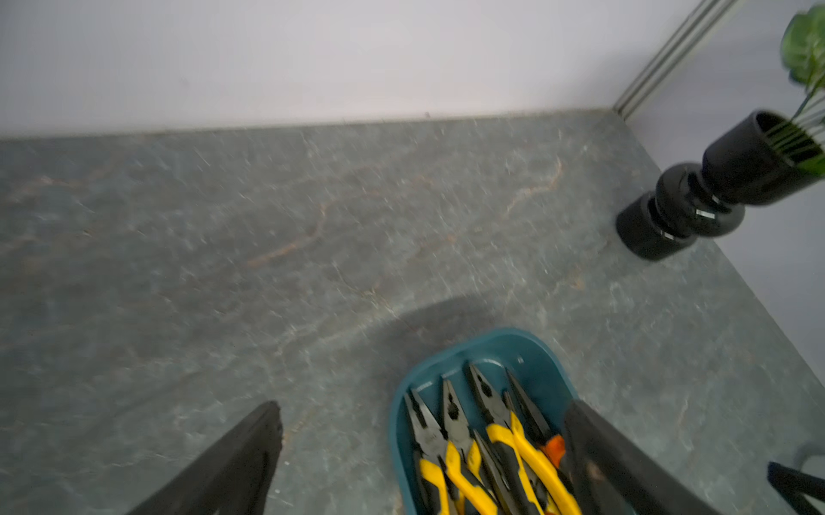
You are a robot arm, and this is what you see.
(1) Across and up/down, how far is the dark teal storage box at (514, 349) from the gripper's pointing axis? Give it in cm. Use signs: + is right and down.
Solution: 10, 12
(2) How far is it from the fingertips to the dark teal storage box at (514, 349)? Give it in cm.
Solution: 22
